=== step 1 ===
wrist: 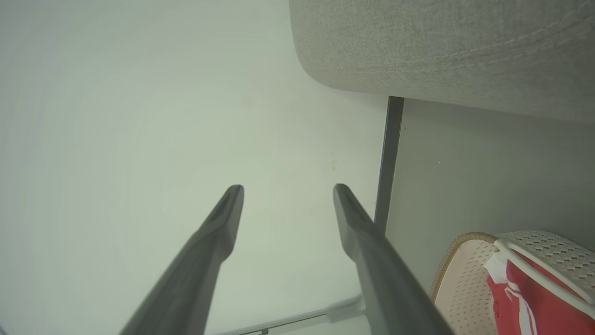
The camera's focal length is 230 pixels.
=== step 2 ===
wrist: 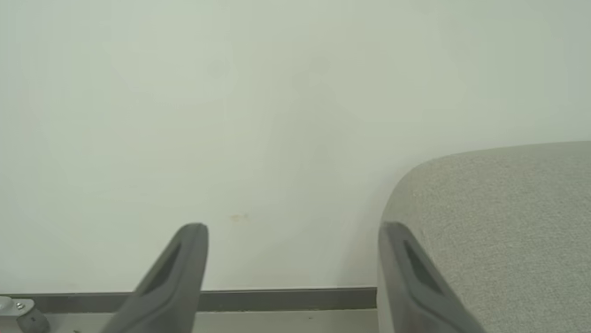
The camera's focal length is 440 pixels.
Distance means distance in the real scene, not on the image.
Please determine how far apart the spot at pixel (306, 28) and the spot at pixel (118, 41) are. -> Between the spot at pixel (306, 28) and the spot at pixel (118, 41), the distance is 0.258 m.
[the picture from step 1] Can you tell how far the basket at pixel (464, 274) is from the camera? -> The scene depth at the basket at pixel (464, 274) is 0.389 m.
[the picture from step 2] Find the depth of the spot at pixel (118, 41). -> The z-distance from the camera to the spot at pixel (118, 41) is 0.622 m.
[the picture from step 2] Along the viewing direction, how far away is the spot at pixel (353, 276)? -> The spot at pixel (353, 276) appears at a camera distance of 0.732 m.
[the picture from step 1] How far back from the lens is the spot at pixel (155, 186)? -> The z-distance from the camera to the spot at pixel (155, 186) is 0.565 m.
